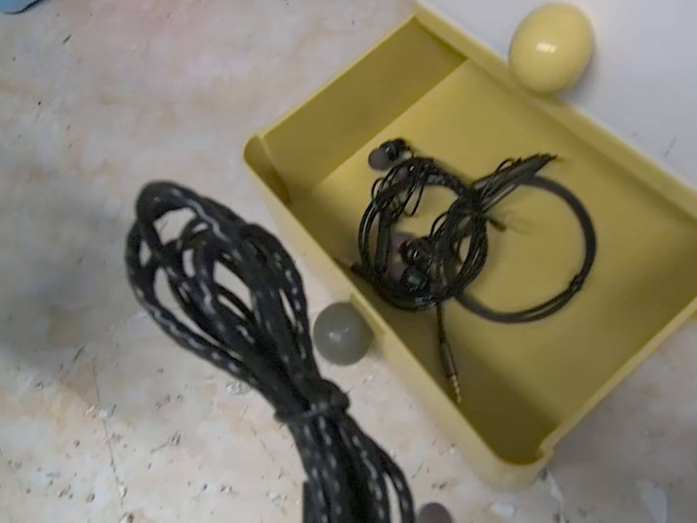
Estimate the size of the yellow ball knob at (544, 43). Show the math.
True span ≈ 2.7 cm
Endpoints: (518, 26), (583, 70)
Apparent span = √((583 − 518)² + (70 − 26)²) = 78 px
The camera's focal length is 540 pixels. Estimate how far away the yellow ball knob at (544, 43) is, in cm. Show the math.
Depth = focal length × true span / apparent span = 540 × 2.7 / 78 = 18.7 cm
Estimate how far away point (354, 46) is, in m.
0.360
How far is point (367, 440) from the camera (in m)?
0.087
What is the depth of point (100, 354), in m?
0.315
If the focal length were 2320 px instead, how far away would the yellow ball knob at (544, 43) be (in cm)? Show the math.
Depth = focal length × true span / apparent span = 2320 × 2.7 / 78 = 80.3 cm
